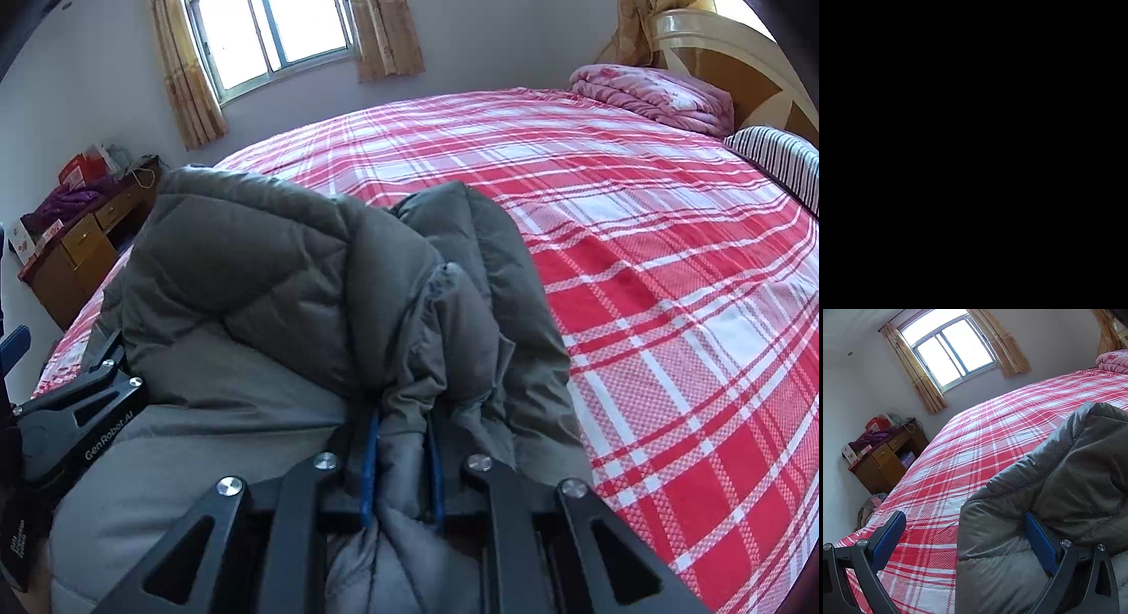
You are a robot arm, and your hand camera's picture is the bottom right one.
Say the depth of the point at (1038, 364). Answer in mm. About 1546 mm
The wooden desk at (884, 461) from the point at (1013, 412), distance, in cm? About 144.8 cm
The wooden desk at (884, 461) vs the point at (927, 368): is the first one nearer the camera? Yes
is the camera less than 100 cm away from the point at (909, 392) No
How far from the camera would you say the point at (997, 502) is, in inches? About 4.3 in
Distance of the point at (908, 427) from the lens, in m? About 1.965 m
